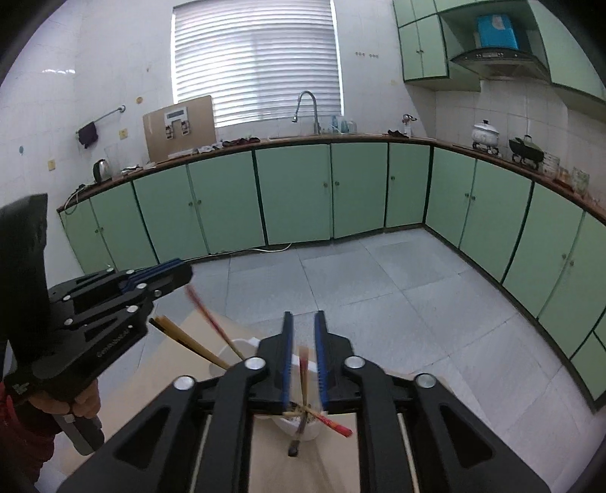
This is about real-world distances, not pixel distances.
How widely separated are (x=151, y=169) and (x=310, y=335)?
1404 millimetres

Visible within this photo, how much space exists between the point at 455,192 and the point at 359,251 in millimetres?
871

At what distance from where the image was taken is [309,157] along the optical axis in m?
1.39

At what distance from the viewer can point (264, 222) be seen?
1586 millimetres

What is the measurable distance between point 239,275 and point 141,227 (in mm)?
838

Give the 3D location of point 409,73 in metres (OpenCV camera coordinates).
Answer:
(1.010, -1.744, 1.496)

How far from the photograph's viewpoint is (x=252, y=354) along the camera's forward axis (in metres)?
0.28

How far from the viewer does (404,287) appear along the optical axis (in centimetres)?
128.0

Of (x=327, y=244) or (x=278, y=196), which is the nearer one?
(x=278, y=196)

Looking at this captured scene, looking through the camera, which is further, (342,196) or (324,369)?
(342,196)

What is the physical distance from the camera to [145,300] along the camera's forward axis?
123 millimetres

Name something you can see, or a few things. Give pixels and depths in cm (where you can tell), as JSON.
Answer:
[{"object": "dark-handled utensil", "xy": [295, 441]}, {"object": "pale table", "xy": [158, 383], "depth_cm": 33.9}, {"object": "red-tipped chopstick", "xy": [333, 424]}, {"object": "tap", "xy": [316, 123], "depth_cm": 164.8}]

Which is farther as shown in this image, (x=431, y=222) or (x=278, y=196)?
(x=431, y=222)

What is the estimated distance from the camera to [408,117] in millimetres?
1742

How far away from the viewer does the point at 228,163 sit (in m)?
1.32

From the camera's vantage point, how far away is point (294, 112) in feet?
5.56

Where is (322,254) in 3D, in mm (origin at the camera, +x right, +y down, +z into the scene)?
(136, -29, 1652)

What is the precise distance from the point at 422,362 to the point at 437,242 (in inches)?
46.39
